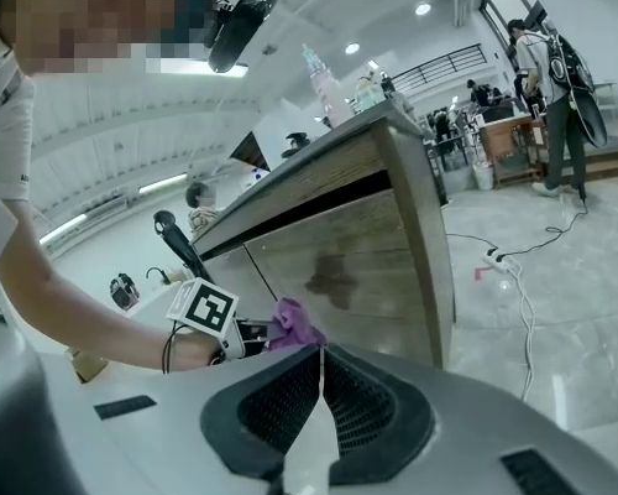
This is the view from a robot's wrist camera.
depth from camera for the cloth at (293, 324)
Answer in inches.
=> 12.2 inches.
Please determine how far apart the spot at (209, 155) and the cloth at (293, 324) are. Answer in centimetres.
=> 497.4 centimetres.
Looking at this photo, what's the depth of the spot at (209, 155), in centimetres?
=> 399.2 centimetres.
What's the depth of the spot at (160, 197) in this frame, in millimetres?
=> 4062 millimetres.
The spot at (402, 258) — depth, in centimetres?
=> 22.7 centimetres.
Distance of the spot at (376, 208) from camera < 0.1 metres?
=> No.
